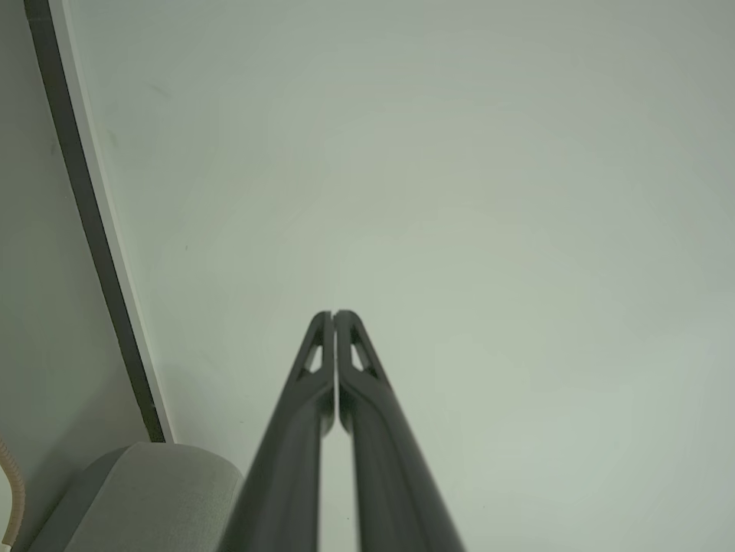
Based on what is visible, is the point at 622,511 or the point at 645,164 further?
the point at 622,511

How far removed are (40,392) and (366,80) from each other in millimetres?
763

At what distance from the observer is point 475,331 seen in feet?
2.786

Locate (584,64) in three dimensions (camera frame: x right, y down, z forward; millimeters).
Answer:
(346, -339, 634)

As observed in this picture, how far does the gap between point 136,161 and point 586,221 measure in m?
0.846

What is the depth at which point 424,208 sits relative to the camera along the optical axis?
720mm

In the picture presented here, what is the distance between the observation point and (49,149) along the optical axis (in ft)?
1.909

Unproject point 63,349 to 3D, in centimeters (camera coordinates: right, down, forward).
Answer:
(-56.3, 13.5, 61.8)

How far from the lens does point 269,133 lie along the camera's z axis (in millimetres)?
640

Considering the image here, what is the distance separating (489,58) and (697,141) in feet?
1.334

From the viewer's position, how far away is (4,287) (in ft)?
1.621

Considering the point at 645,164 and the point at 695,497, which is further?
the point at 695,497

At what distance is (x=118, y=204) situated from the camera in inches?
26.24

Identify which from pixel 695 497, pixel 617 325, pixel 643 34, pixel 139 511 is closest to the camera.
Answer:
pixel 139 511

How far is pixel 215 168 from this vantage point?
65.4 cm

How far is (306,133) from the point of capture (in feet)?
2.114

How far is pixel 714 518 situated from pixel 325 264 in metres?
1.541

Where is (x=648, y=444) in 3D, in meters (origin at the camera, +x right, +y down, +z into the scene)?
(0.760, 0.457, 1.044)

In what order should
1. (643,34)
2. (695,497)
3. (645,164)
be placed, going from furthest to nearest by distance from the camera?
(695,497)
(645,164)
(643,34)

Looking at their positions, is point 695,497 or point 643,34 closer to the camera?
point 643,34

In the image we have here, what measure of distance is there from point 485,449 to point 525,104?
838 mm

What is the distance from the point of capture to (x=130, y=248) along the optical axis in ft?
2.314

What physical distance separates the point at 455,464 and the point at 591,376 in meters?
0.420
